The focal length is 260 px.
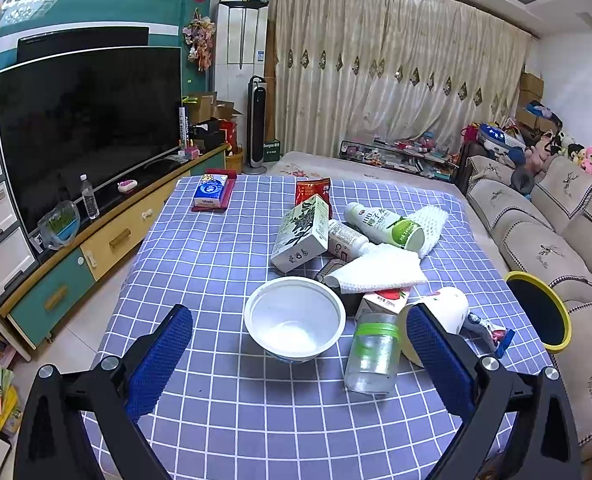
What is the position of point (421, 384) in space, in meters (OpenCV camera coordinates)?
(0.135, 0.156, 0.228)

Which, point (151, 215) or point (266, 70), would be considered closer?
point (151, 215)

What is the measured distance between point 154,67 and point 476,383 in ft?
6.723

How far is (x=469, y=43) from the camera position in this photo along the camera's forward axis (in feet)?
5.653

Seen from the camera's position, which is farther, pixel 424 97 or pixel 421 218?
pixel 424 97

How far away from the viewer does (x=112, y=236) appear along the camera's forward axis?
1.158 metres

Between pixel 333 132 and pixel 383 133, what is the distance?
57.0 centimetres

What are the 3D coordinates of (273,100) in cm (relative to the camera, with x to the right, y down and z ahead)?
(-24.7, -156.3, 263.1)

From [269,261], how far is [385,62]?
2.834 metres

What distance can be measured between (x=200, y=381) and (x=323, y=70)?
2.971 metres

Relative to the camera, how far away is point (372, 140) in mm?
2682

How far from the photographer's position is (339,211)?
51.6 cm

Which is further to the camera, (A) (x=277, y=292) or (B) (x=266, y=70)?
(B) (x=266, y=70)

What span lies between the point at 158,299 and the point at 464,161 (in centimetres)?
280.5

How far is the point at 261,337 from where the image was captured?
0.815 ft

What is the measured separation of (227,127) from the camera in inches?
86.62

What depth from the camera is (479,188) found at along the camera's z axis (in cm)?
174.7

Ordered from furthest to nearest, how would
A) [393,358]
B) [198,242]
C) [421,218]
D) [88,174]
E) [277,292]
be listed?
[88,174] → [421,218] → [198,242] → [277,292] → [393,358]

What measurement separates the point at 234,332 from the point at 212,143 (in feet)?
6.767

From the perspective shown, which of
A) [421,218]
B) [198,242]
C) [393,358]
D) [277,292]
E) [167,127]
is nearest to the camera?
[393,358]

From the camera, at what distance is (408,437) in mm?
179

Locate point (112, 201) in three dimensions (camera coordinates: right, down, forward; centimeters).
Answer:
(-101.6, -21.0, 118.5)

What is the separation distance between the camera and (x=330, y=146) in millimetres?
2879
